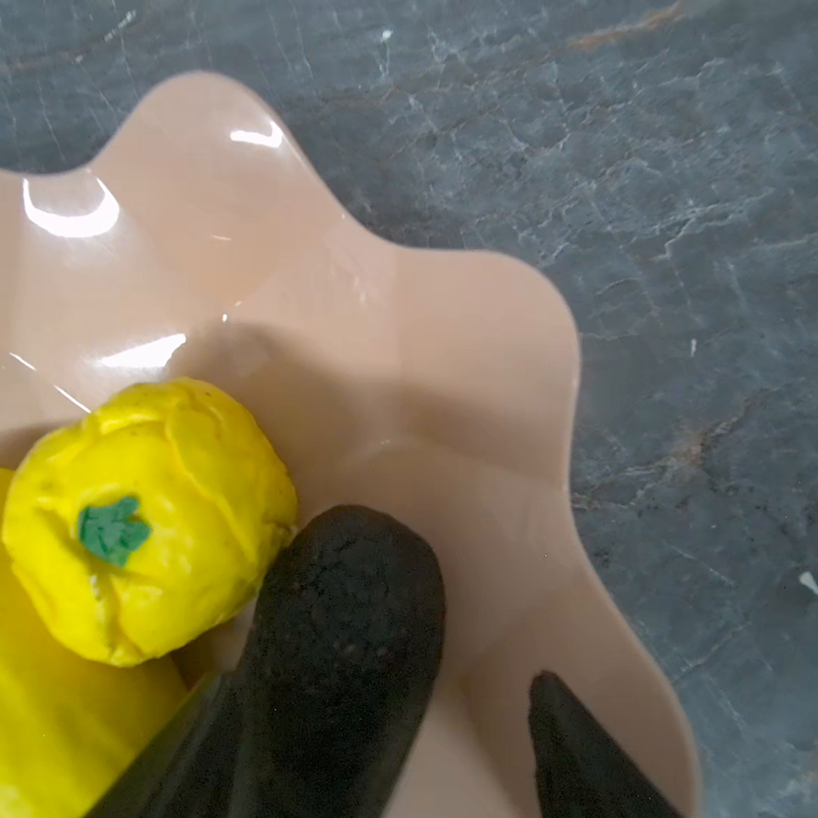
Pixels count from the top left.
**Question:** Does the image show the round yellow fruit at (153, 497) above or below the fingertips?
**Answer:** In the image, the round yellow fruit at (153, 497) is above the fingertips.

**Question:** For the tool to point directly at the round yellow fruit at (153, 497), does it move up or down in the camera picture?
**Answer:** Needs to go up.

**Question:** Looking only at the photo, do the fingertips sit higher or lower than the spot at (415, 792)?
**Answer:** The fingertips are higher in the photo.

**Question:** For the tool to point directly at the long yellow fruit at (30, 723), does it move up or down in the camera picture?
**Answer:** Needs to go down.

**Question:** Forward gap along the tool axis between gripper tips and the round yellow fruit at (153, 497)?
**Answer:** 0.020 meters along the approach axis.

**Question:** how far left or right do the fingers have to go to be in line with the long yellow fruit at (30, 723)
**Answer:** Best guess: 0.075 meters left.

